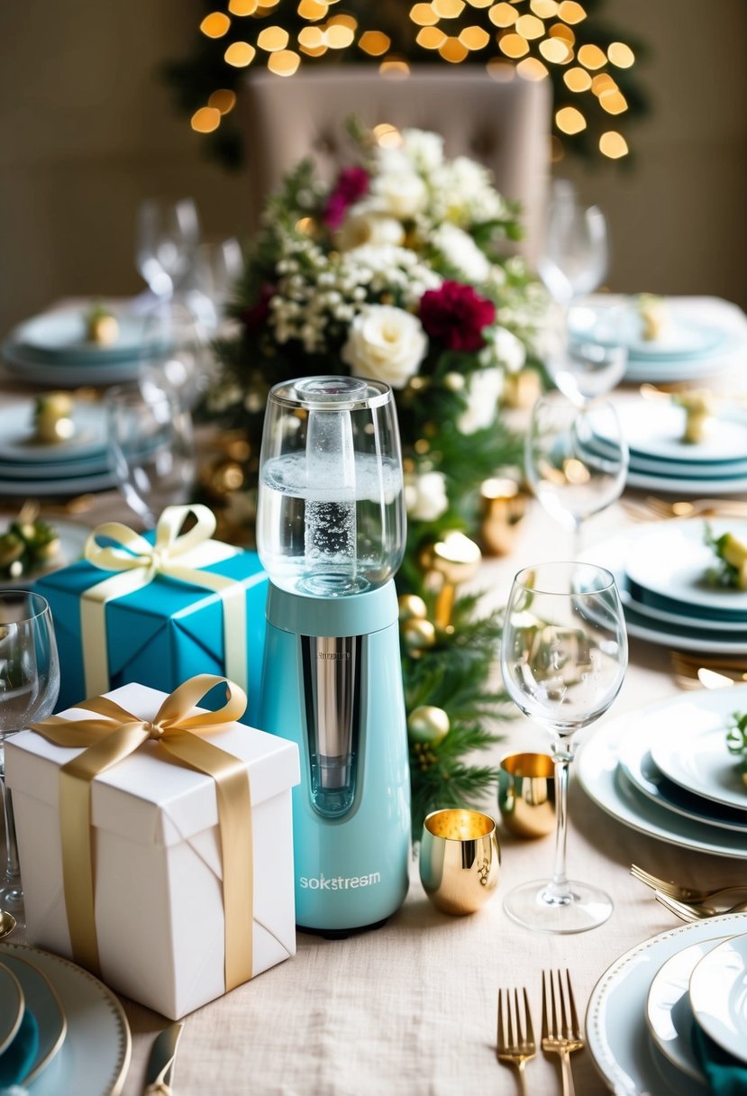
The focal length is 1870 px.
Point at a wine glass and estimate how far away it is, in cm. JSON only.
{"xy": [563, 704], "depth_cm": 111.6}
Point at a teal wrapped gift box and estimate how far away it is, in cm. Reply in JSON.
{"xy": [159, 629], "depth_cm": 120.4}
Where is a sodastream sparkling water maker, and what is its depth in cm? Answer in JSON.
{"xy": [335, 640], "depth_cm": 111.6}
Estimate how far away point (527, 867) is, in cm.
118.9
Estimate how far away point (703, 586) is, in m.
1.512
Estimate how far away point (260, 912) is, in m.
1.082
